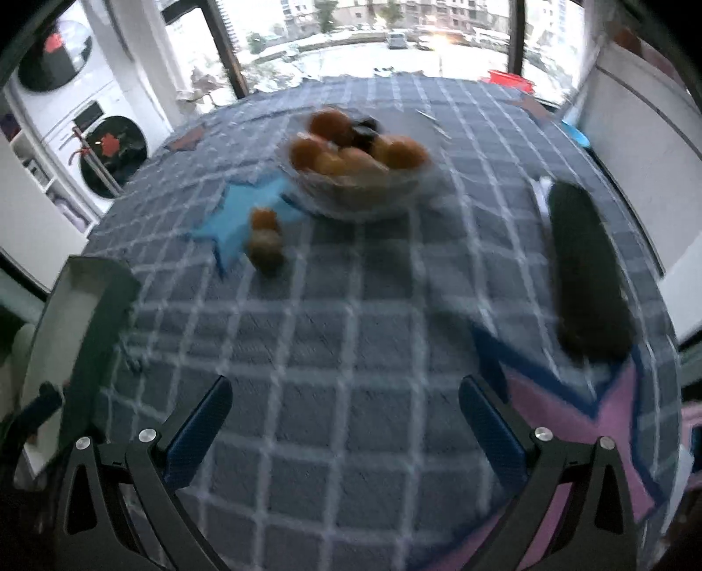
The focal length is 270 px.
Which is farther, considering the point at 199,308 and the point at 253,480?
the point at 199,308

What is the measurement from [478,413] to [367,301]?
0.298ft

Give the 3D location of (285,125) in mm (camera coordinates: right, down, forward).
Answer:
(-79, -235, 302)

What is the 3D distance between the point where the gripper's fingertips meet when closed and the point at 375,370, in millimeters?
18

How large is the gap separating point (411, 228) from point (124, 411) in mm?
262

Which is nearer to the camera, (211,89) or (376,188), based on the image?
(376,188)

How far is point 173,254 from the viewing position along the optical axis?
0.216 metres

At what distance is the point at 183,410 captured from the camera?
0.077 meters

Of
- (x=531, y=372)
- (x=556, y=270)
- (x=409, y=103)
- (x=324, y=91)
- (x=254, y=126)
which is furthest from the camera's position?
(x=324, y=91)

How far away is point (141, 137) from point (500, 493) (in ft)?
6.122

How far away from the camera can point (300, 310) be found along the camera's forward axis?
0.164 metres

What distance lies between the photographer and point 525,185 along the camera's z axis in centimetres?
18.7

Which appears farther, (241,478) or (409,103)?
(409,103)

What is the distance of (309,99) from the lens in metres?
0.341

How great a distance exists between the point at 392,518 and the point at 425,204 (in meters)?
0.202

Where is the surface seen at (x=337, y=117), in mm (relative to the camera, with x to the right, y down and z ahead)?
(-6, -144, 178)

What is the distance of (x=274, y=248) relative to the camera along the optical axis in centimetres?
17.2

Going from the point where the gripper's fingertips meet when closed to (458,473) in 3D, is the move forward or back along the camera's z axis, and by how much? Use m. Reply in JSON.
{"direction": "back", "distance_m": 0.024}

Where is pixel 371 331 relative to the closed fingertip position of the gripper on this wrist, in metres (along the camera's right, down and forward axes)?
(0.014, -0.019, 0.020)

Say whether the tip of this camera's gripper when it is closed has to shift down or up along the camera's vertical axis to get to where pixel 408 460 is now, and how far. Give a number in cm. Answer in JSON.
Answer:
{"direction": "down", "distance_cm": 4.3}

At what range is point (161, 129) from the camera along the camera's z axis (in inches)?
48.84

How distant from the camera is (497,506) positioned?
9.1 cm

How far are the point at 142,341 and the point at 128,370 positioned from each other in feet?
0.094

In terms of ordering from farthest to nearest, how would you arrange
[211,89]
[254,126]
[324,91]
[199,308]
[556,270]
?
1. [211,89]
2. [324,91]
3. [254,126]
4. [199,308]
5. [556,270]

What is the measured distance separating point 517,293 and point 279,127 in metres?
0.340

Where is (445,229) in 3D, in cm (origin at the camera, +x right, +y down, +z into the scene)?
(6.9, -4.8, 17.0)

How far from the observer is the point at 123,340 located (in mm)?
177
